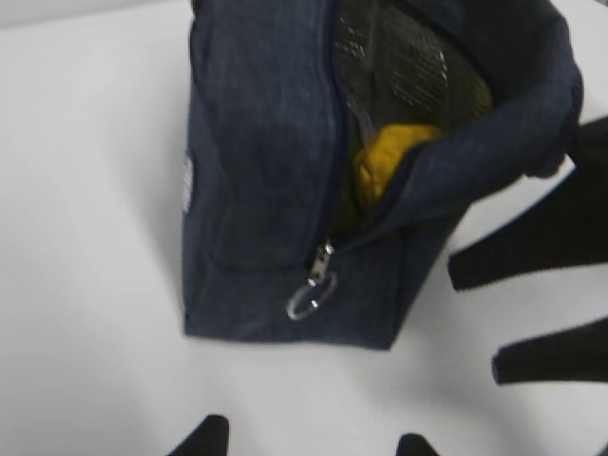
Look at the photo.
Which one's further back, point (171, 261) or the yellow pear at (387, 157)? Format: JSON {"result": "point (171, 261)"}
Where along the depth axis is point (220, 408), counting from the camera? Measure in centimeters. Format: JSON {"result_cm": 23.7}
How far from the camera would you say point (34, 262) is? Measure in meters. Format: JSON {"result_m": 0.273}
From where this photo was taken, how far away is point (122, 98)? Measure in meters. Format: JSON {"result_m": 0.356}
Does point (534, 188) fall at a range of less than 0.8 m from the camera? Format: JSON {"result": true}
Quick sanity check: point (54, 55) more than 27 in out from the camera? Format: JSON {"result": false}
